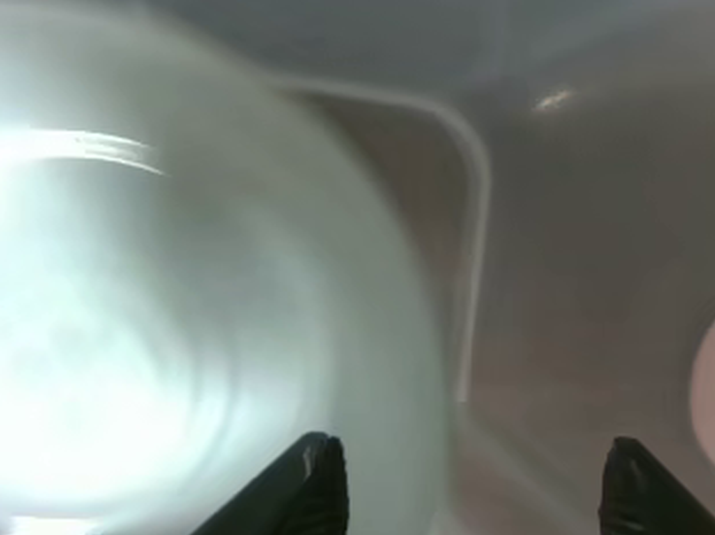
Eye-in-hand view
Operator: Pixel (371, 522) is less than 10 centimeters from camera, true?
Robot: Nope
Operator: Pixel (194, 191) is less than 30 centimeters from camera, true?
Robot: Yep
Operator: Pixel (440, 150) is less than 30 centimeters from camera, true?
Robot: Yep
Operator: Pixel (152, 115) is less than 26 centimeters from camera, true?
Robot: Yep
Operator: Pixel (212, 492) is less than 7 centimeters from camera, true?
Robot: Nope
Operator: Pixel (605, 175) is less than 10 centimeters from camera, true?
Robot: Nope
